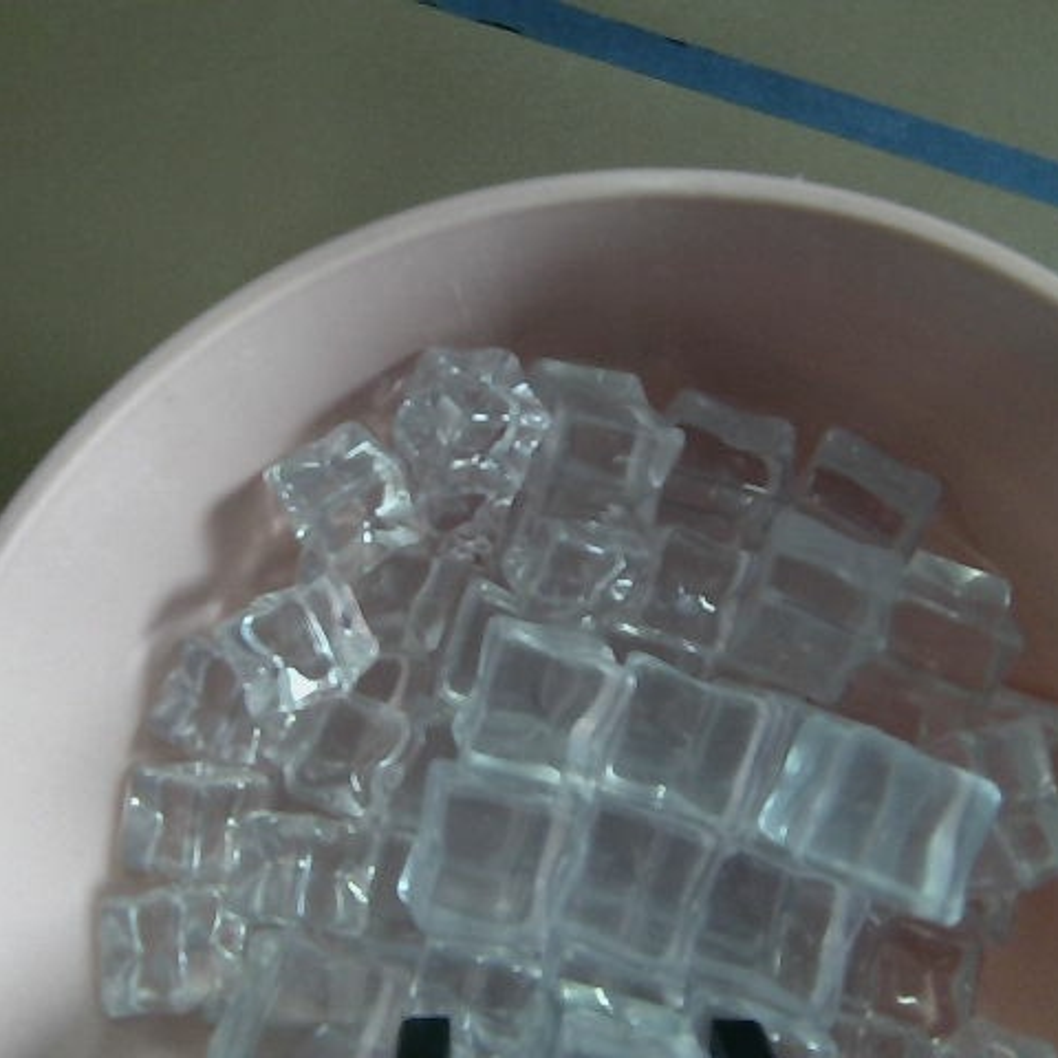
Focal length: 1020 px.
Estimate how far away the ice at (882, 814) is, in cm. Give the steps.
Actual size ≈ 2.2 cm
Edge pixels: (851, 885), (912, 748)
Size in pixels = √((912 - 851)² + (885 - 748)²) = 150 px
Distance from the camera = focal length × actual size / size in pixels = 1020 × 2.2 / 150 = 15.0 cm
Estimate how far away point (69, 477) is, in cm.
12.7
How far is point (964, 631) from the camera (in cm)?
17.6
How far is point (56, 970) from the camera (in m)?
0.160
